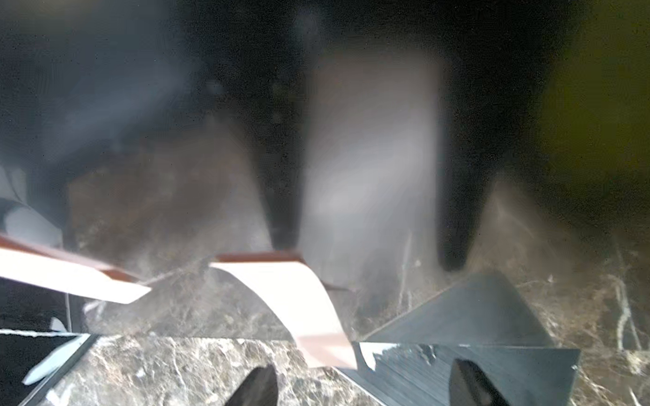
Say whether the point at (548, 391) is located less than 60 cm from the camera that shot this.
Yes.
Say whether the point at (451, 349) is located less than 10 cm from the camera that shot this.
No.
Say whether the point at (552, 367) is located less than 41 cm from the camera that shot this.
Yes.
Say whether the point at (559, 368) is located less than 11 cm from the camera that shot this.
No.
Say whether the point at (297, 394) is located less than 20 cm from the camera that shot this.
No.
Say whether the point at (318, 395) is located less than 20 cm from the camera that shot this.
No.
